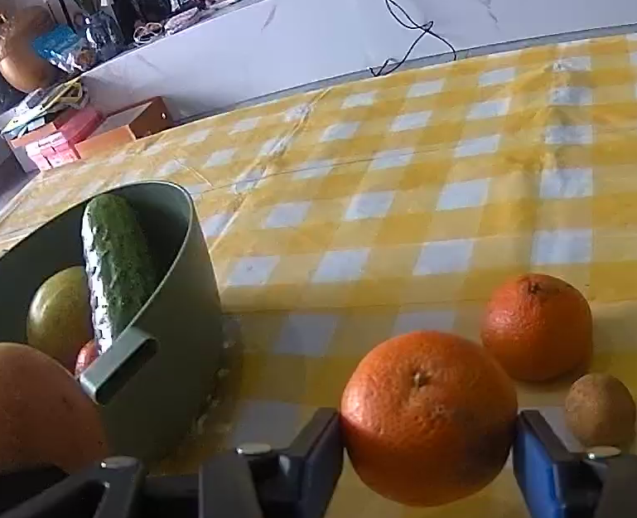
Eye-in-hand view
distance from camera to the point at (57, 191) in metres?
0.715 m.
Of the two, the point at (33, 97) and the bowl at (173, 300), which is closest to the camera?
The bowl at (173, 300).
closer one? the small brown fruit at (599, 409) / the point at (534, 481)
The point at (534, 481).
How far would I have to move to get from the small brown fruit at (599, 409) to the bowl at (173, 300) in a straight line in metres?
0.171 m.
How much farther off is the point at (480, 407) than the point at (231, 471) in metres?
0.034 m.
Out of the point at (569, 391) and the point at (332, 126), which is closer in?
The point at (569, 391).
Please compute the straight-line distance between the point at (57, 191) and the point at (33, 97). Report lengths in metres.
1.695 m.
